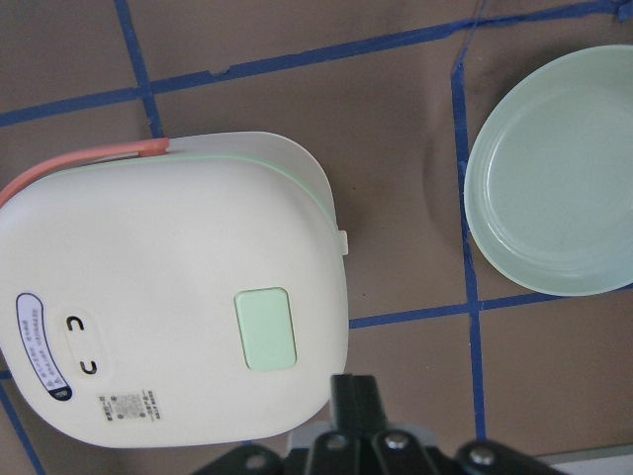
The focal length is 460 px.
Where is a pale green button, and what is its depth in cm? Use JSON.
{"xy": [264, 321], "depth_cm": 22.1}
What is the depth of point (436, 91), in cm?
35.9
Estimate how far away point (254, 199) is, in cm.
21.1
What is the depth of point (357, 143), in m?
0.374
